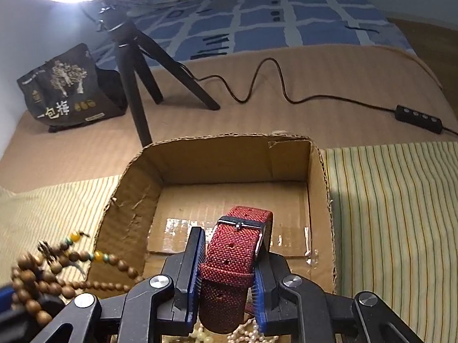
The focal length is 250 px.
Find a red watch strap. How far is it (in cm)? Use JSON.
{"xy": [226, 268], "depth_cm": 8.5}
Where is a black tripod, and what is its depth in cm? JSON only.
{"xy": [128, 38], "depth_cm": 23.7}
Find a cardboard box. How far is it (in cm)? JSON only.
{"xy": [179, 184], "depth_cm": 26.4}
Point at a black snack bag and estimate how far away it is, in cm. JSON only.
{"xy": [67, 91], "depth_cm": 36.7}
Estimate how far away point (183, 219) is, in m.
0.24
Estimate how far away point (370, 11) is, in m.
0.48
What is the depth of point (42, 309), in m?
0.07
